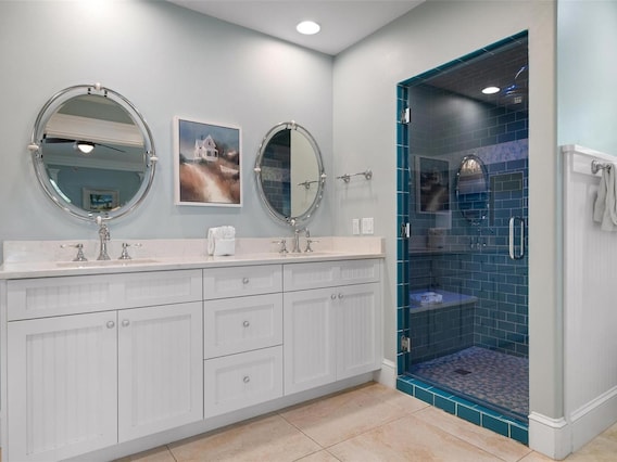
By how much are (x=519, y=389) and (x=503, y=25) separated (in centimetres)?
205

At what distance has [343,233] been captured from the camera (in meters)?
3.08

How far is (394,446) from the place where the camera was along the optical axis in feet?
6.36

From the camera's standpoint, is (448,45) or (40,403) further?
(448,45)

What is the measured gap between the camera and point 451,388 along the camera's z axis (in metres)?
2.42

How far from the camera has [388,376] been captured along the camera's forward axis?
2.68m

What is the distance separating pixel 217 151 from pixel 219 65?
0.59 meters

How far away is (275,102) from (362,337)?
1.82 metres

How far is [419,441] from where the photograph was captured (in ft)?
6.46

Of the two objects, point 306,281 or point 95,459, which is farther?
point 306,281

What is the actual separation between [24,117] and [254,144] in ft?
4.33

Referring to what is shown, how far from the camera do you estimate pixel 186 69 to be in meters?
2.53

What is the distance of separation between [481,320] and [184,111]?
2.49 meters

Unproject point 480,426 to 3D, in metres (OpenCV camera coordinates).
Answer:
(0.94, 1.07, 2.09)

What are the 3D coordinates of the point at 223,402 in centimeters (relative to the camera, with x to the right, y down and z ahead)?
(-44, 89, 203)

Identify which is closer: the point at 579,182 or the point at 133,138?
the point at 579,182

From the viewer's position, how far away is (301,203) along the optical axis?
300 centimetres

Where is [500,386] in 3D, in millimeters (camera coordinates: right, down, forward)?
(1197, 972, 2381)

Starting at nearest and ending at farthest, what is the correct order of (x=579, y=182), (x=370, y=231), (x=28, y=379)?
(x=28, y=379) → (x=579, y=182) → (x=370, y=231)

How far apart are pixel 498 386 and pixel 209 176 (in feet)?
7.49

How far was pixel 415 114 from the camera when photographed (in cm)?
269

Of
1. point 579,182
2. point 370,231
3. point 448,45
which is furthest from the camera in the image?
point 370,231

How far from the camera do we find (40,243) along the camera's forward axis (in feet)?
6.85
